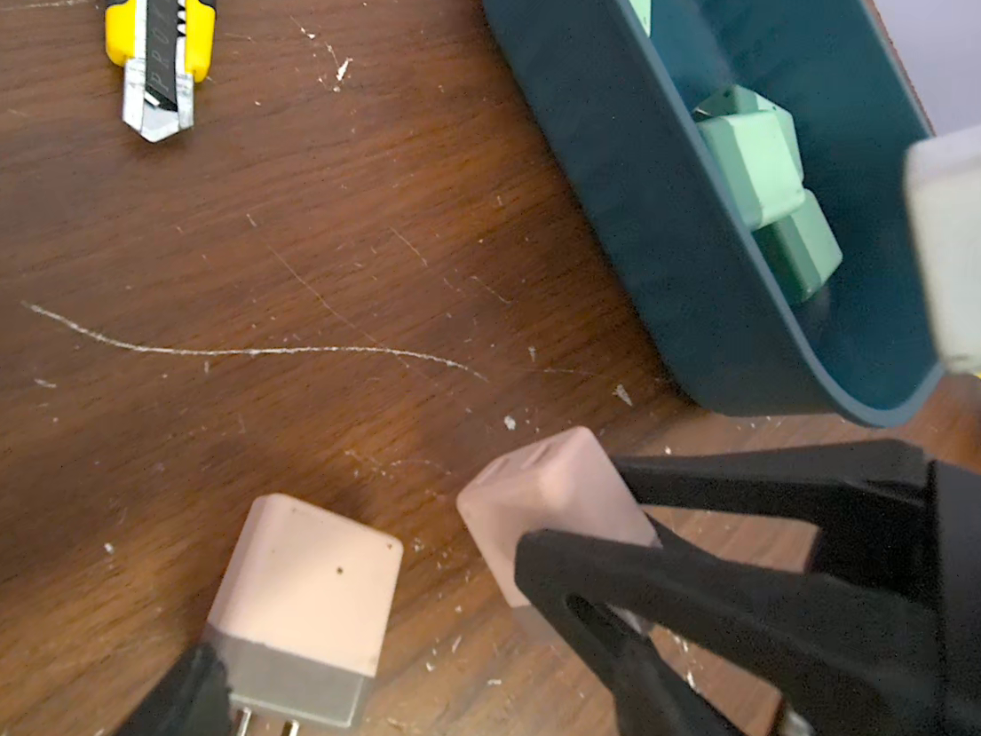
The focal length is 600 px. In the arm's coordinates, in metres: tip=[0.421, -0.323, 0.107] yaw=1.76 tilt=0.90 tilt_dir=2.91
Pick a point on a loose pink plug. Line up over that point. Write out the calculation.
Loose pink plug: pixel (307, 602)
Going straight down, the gripper lands at: (306, 615)
Error right in the image ≈ -0.001 m
Error up in the image ≈ 0.002 m
Image right, in the arm's axes = (cos(yaw), sin(yaw)) = (cos(1.76), sin(1.76)) = (-0.188, 0.982)
Image up, in the arm's axes = (-sin(yaw), cos(yaw)) = (-0.982, -0.188)
Move = error right × image right + error up × image up = -0.001 × (-0.188, 0.982) + 0.002 × (-0.982, -0.188) = (-0.002, -0.001) m
Target = tip + move = (0.421, -0.323) + (-0.002, -0.001) = (0.419, -0.324) m
Length of the move = √((-0.002)² + (-0.001)²) = 0.002 m
Lined up before the move (within 0.02 m)? 0.002 < 0.02, so yes
